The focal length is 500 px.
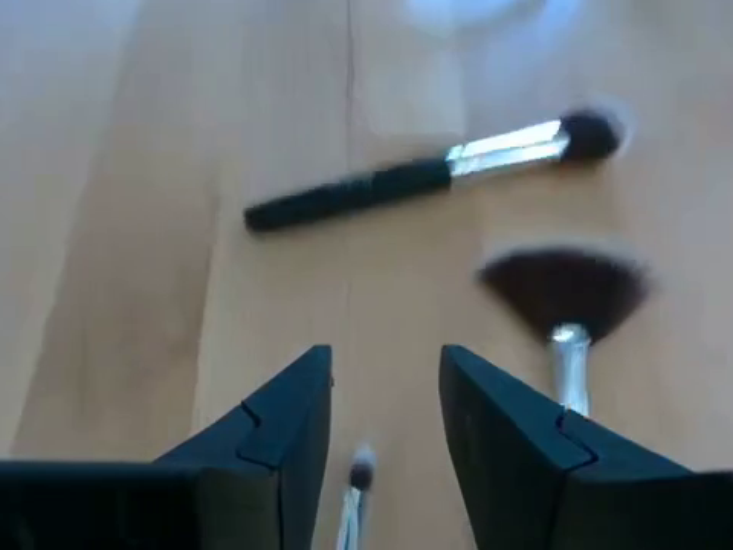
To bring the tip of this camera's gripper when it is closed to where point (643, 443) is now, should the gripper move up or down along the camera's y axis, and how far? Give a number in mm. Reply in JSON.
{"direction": "down", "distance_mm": 30}

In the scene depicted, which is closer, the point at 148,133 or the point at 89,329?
the point at 89,329

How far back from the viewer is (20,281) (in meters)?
0.155

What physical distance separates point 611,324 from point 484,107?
10.1cm

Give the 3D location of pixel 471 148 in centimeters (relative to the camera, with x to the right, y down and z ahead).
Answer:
(4.0, -4.8, 19.1)

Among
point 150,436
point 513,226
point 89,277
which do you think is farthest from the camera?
point 513,226

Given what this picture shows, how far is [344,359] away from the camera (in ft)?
0.501

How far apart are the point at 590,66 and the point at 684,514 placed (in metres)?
0.228

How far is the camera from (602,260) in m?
0.177

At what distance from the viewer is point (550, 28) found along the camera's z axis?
9.35 inches

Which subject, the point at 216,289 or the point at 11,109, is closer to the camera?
the point at 216,289

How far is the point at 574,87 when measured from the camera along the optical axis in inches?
8.64

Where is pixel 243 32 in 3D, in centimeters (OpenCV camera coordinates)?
(-5.5, -10.8, 21.9)

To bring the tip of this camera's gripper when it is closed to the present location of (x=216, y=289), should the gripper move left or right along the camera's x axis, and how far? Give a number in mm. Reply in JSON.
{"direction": "left", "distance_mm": 54}

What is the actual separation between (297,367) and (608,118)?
18.7 centimetres

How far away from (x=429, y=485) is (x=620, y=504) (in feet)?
0.307

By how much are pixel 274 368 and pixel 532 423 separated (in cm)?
9.4

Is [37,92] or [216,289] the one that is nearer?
[216,289]

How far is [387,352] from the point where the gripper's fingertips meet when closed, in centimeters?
4.6

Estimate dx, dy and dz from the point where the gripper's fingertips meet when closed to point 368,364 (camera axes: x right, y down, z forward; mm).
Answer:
(-4, 7, 43)

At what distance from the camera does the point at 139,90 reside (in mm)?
198

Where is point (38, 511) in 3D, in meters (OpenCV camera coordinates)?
(-0.023, 0.017, 0.033)

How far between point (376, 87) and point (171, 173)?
0.091m

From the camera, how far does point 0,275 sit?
0.155m

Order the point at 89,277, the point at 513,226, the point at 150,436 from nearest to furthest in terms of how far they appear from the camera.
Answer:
the point at 150,436
the point at 89,277
the point at 513,226

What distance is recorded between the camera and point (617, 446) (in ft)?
0.211

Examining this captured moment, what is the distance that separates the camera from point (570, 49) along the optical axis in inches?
9.11
